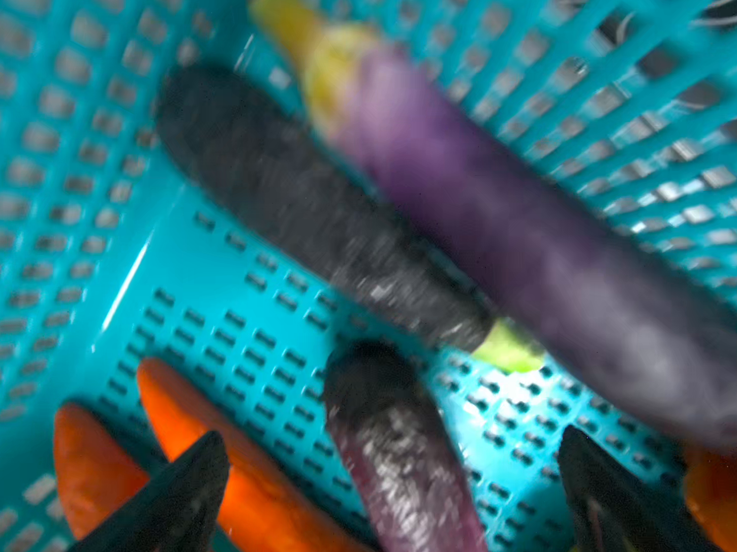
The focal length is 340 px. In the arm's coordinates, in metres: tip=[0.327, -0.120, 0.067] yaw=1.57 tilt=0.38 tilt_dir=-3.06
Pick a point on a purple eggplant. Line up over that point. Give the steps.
Purple eggplant: pixel (385, 425)
Where the gripper would land: (392, 414)
Error right in the picture ≈ -0.003 m
Error up in the picture ≈ -0.003 m
Picture right, in the arm's axes = (cos(yaw), sin(yaw)) = (cos(1.57), sin(1.57)) = (0.001, 1.000)
Picture up, in the arm's axes = (-sin(yaw), cos(yaw)) = (-1.000, 0.001)
Move = error right × picture right + error up × picture up = -0.003 × (0.001, 1.000) + (-0.003) × (-1.000, 0.001) = (0.003, -0.003) m
Goal = tip + move = (0.327, -0.120) + (0.003, -0.003) = (0.330, -0.123) m
Distance to move = √(0.003² + (-0.003)²) = 0.004 m
Lined up before moving (within 0.02 m)? 0.004 < 0.02, so yes
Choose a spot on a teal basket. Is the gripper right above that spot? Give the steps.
Teal basket: pixel (690, 87)
Where the gripper would land: (392, 414)
Error right in the picture ≈ 0.061 m
Error up in the picture ≈ 0.084 m
Picture right, in the arm's axes = (cos(yaw), sin(yaw)) = (cos(1.57), sin(1.57)) = (0.001, 1.000)
Picture up, in the arm's axes = (-sin(yaw), cos(yaw)) = (-1.000, 0.001)
Move = error right × picture right + error up × picture up = 0.061 × (0.001, 1.000) + 0.084 × (-1.000, 0.001) = (-0.084, 0.061) m
Goal = tip + move = (0.327, -0.120) + (-0.084, 0.061) = (0.243, -0.059) m
Distance to move = √((-0.084)² + 0.061²) = 0.104 m
Lined up (within 0.02 m)? 0.104 ≥ 0.02, so no
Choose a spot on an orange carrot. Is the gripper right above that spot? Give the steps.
Orange carrot: pixel (273, 523)
Where the gripper would land: (392, 414)
Error right in the picture ≈ -0.046 m
Error up in the picture ≈ -0.048 m
Picture right, in the arm's axes = (cos(yaw), sin(yaw)) = (cos(1.57), sin(1.57)) = (0.001, 1.000)
Picture up, in the arm's axes = (-sin(yaw), cos(yaw)) = (-1.000, 0.001)
Move = error right × picture right + error up × picture up = -0.046 × (0.001, 1.000) + (-0.048) × (-1.000, 0.001) = (0.048, -0.046) m
Goal = tip + move = (0.327, -0.120) + (0.048, -0.046) = (0.375, -0.166) m
Distance to move = √(0.048² + (-0.046)²) = 0.066 m
Lined up (within 0.02 m)? 0.066 ≥ 0.02, so no
